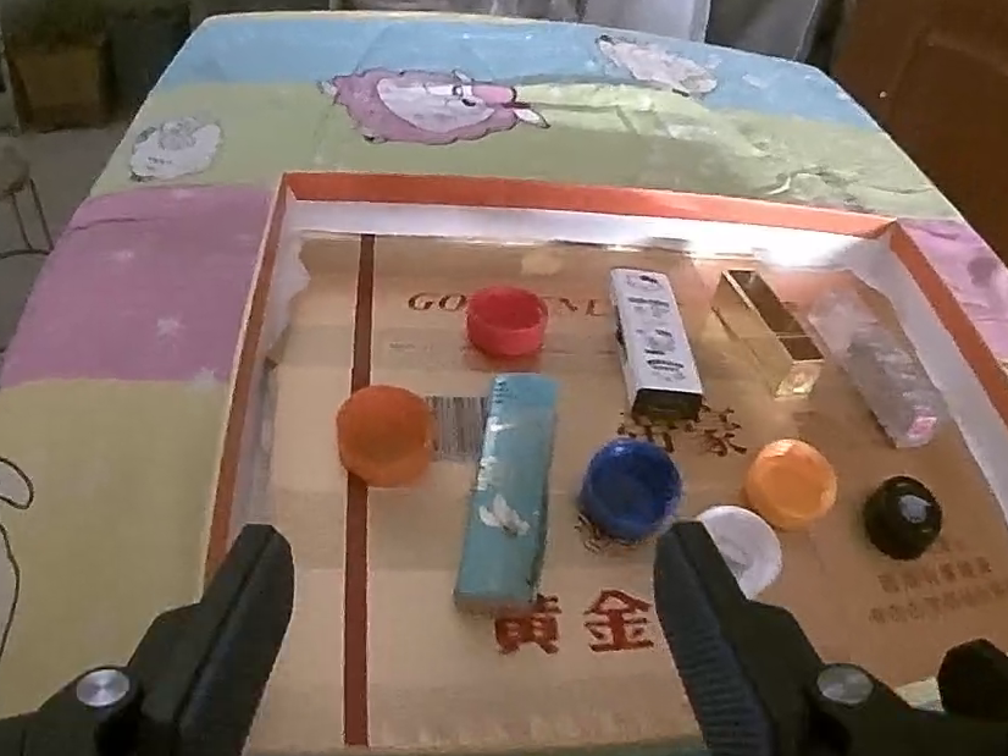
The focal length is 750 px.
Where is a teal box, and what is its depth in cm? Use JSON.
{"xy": [503, 545], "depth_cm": 20.4}
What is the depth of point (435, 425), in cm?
24.4
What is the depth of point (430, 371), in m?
0.26
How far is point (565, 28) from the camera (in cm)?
56.0
